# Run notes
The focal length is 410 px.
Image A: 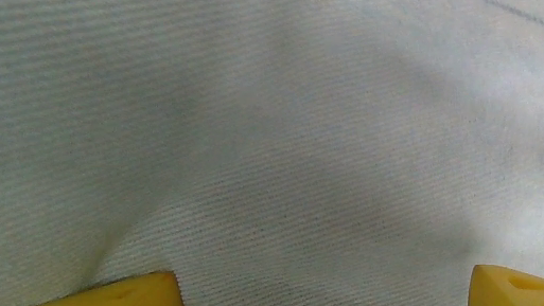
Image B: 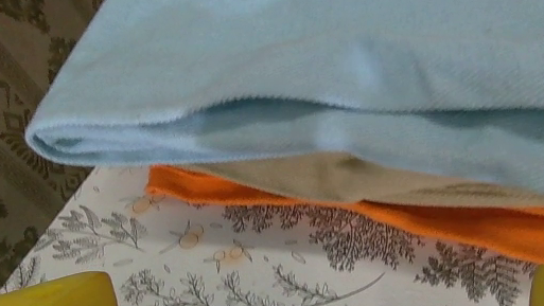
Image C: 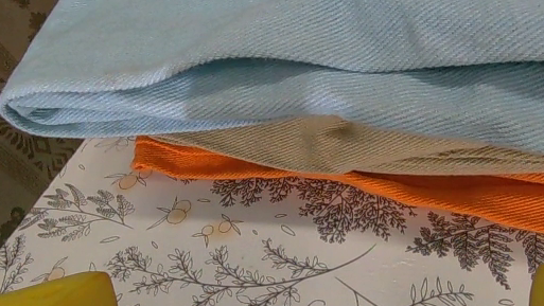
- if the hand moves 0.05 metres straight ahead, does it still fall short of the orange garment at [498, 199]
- yes
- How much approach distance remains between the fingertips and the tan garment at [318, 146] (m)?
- About 0.076 metres, forward only.
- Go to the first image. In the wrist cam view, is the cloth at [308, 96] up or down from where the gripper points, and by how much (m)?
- Target offset 0.038 metres up.
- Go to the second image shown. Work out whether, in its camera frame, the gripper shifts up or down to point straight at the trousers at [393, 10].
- It has to go up to point at the trousers at [393, 10].
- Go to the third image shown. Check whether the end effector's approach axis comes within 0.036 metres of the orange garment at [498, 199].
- no
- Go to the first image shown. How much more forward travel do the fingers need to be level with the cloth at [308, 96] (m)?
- 0.023 metres along the approach axis.
